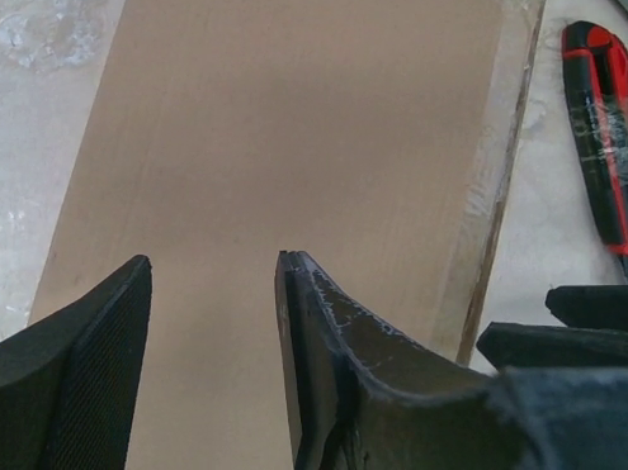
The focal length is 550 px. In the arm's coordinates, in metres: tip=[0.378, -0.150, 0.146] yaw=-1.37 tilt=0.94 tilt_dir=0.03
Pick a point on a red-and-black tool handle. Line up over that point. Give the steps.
Red-and-black tool handle: pixel (595, 52)
Where the gripper would land: (190, 246)
Gap right in the picture ≈ 0.247 m
Gap up in the picture ≈ 0.109 m
Picture right, in the arm's axes = (cos(yaw), sin(yaw)) = (cos(-1.37), sin(-1.37)) = (0.199, -0.980)
Picture up, in the arm's axes = (-sin(yaw), cos(yaw)) = (0.980, 0.199)
Move = gap right · picture right + gap up · picture up = 0.247 · (0.199, -0.980) + 0.109 · (0.980, 0.199) = (0.156, -0.220) m
Target = tip + move = (0.378, -0.150) + (0.156, -0.220) = (0.534, -0.370) m
Length of the move = √(0.156² + (-0.220)²) = 0.270 m
Lined up already (within 0.02 m)? 0.270 ≥ 0.02, so no
